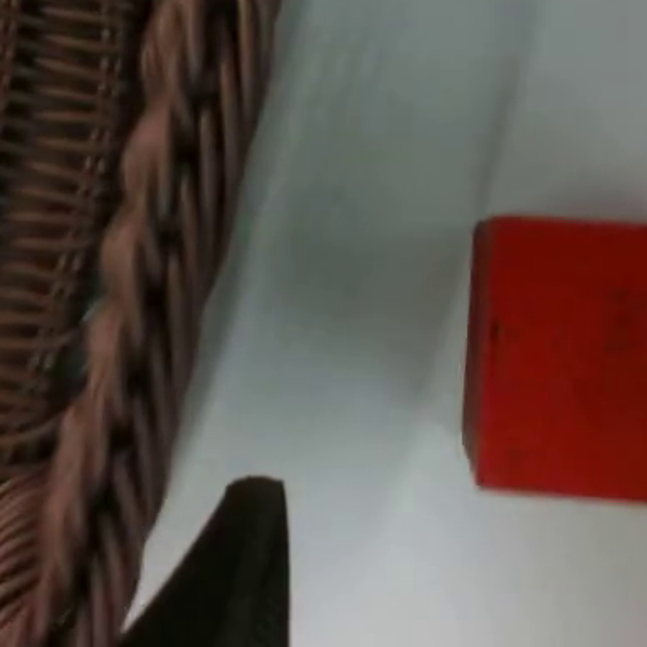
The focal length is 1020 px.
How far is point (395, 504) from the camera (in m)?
0.228
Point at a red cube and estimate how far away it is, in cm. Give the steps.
Pixel: (617, 363)
Edges: (610, 499), (629, 224)
Apparent size = sqrt((629 - 610)^2 + (499 - 224)^2) = 276 px
Actual size: about 4.8 cm
Distance from the camera = focal length * actual size / apparent size = 1020 * 4.8 / 276 = 17.7 cm
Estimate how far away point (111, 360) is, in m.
0.171
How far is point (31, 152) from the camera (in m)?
0.219
